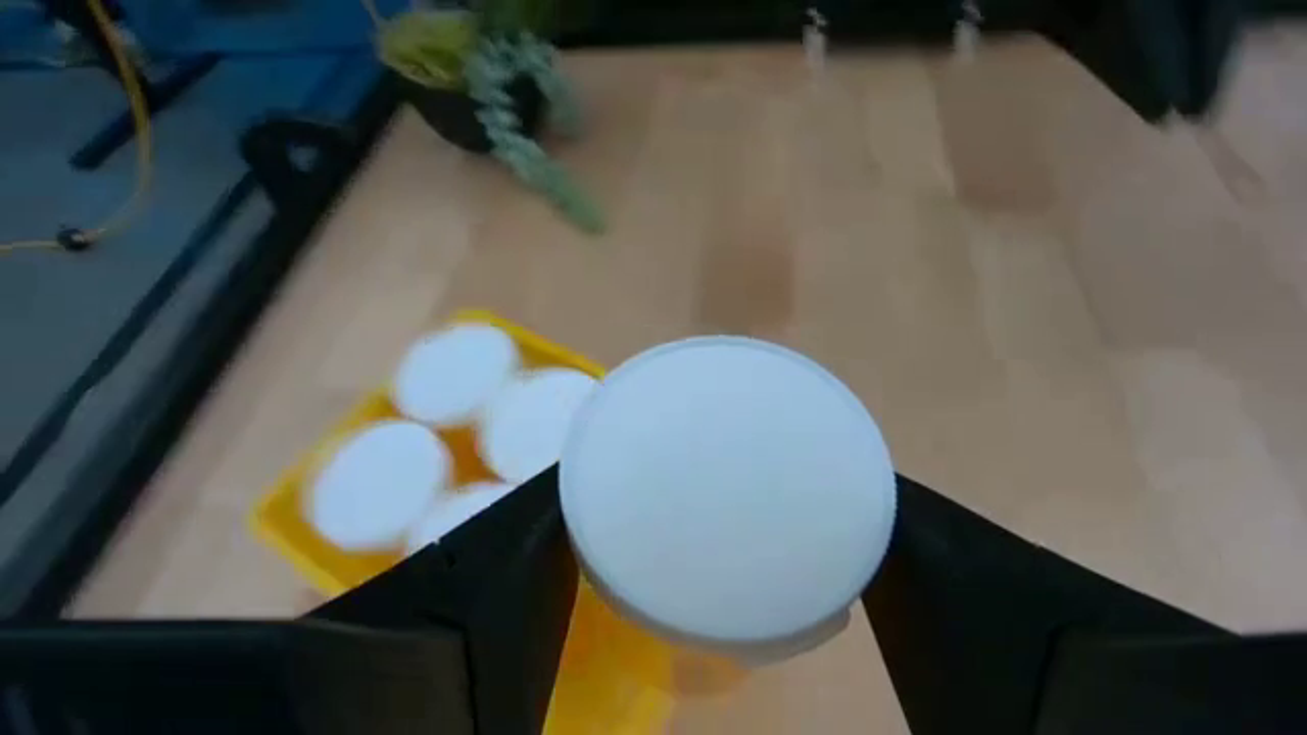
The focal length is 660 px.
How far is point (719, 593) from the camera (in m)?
0.08
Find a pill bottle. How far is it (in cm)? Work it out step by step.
Pixel: (725, 501)
Edges: (574, 416), (877, 567)
Size in the image = √((877 - 574)² + (567 - 416)²) = 339 px
Real size ≈ 4.3 cm
Depth = focal length × real size / size in the image = 660 × 4.3 / 339 = 8.4 cm
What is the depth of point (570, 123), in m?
0.44
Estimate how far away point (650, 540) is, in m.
0.08
